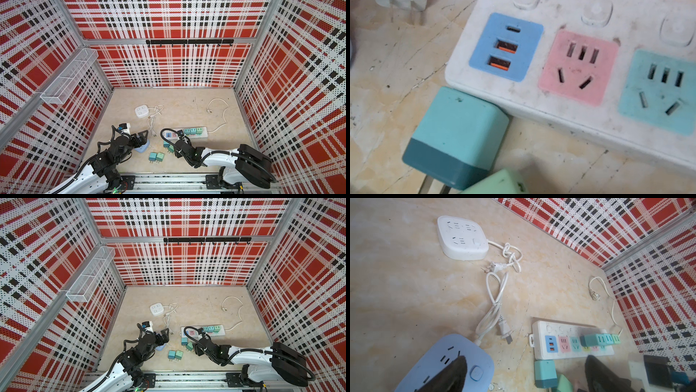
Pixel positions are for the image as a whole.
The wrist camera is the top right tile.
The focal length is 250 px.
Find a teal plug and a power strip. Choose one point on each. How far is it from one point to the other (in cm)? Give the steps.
Teal plug: at (458, 135), depth ≈ 13.2 cm
Power strip: at (561, 7), depth ≈ 14.0 cm
Gap in the image plane ≈ 8.6 cm
Depth gap = 14.0 − 13.2 = 0.8 cm
Straight-line distance = √(gap in the image plane² + depth gap²) = √(8.6² + 0.8²) = 8.6 cm
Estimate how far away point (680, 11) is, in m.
0.128
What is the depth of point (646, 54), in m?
0.125
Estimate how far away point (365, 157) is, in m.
0.168
